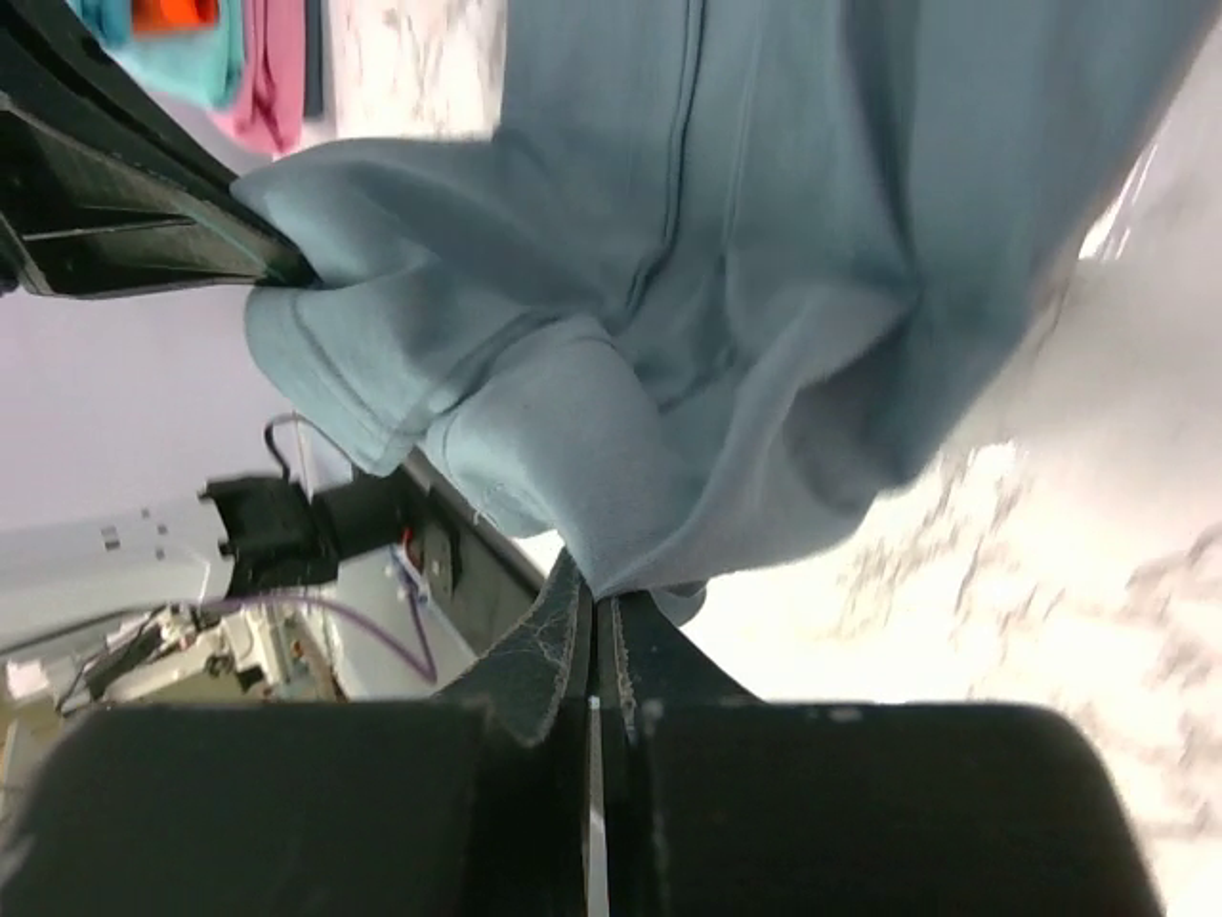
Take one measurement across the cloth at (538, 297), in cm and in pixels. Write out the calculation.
Real size ≈ 22.8 cm
Endpoints: (251, 297), (1037, 297)
Apparent size = 1037 − 251 = 786 px
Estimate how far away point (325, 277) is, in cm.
23.3
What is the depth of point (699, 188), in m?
0.259
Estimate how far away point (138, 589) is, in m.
0.476
